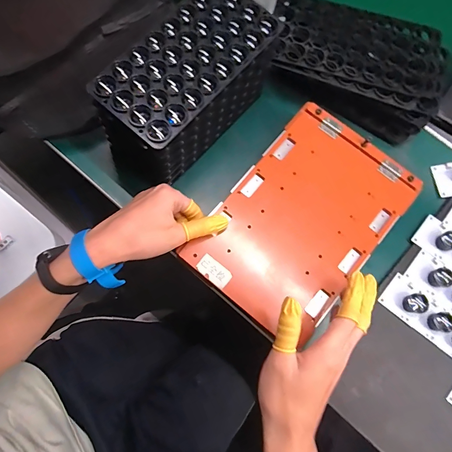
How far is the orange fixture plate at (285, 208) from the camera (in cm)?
36.3
